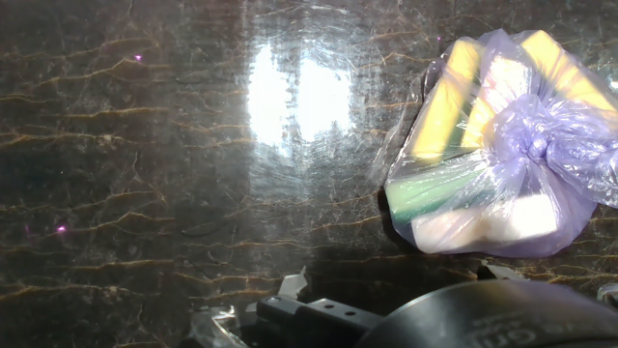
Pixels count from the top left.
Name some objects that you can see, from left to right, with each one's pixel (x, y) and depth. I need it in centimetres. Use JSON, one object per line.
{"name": "yellow block", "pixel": [439, 118], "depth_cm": 34.4}
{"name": "yellow block", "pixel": [505, 78], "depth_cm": 32.3}
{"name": "purple plastic bag", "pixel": [513, 151], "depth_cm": 31.2}

